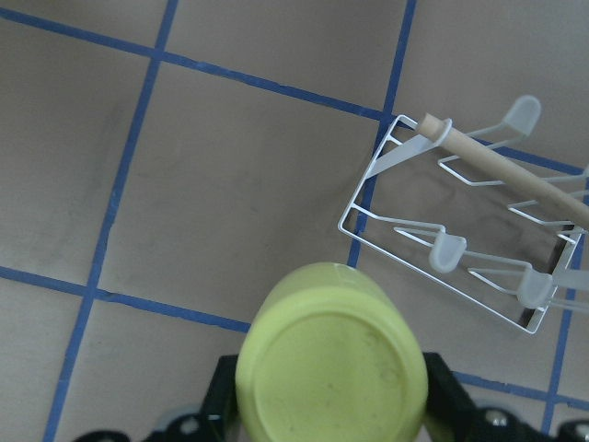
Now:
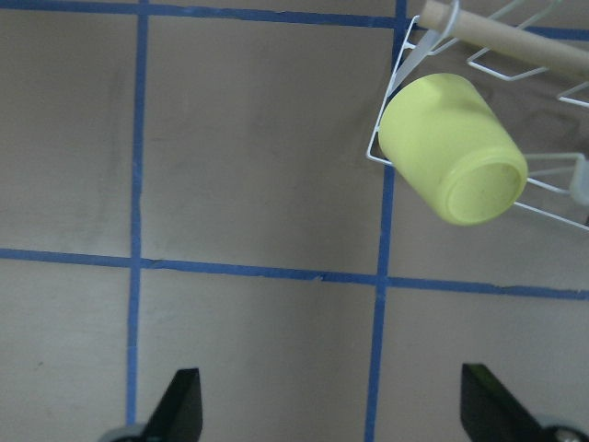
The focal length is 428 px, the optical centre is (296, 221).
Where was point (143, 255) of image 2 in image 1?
[99, 286]
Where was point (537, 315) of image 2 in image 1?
hidden
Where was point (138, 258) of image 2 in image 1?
[94, 288]
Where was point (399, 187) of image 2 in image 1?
[362, 261]
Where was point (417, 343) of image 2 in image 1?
hidden
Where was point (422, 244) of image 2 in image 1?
hidden
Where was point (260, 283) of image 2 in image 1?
[215, 333]
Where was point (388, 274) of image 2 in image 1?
hidden
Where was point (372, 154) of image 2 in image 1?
[343, 226]
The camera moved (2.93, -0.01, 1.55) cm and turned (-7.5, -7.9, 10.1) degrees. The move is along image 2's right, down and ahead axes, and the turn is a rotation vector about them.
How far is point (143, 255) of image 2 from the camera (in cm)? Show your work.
In image 1: (99, 286)
Lens distortion: small
Without the rotation = (99, 286) rotated by (7.5, 7.9, -10.1) degrees = (177, 254)
Disparity in x = 177 - 143 = 34 px
Pixels from centre = 177 - 296 = -119 px
Depth = (focal length * move right - pixels from centre * move ahead) / disparity = (428 * 2.93 - (-119) * 1.55) / 34 = (1254.04 - (-184.45)) / 34 = 1438.49 / 34 = 42.3 cm
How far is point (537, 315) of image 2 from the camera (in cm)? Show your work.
In image 1: hidden, so can't triangulate
Depth by eye ~ 40.4 cm
